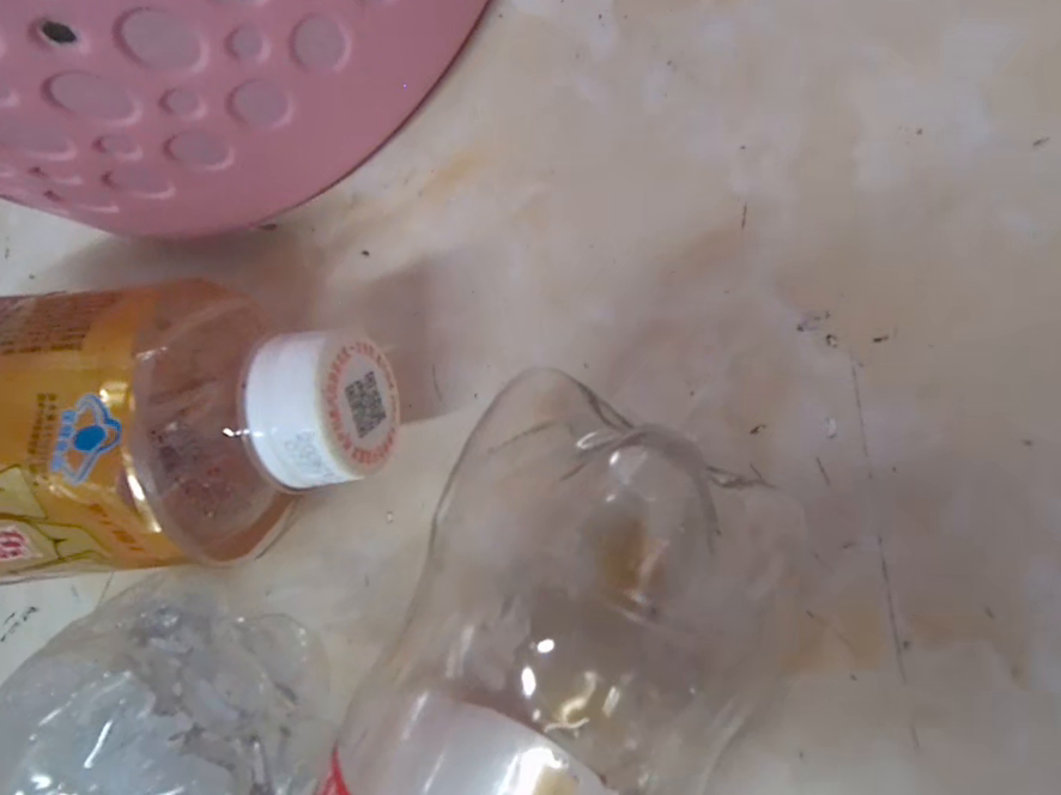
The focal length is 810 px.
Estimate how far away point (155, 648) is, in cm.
16.2
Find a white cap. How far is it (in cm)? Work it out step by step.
Location: (316, 398)
Edge pixels: (246, 419), (396, 396)
Size in pixels = sqrt((396 - 246)^2 + (419 - 396)^2) = 152 px
Real size: about 3.2 cm
Distance from the camera = focal length * real size / size in pixels = 810 * 3.2 / 152 = 17.1 cm
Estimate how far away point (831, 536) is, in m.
0.163
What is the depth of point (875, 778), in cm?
15.4
